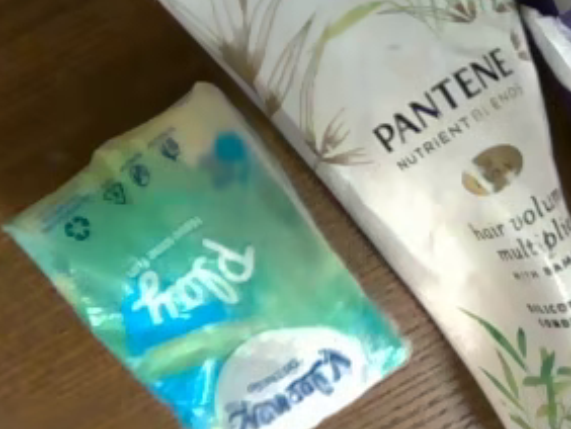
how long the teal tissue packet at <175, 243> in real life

0.08 m.

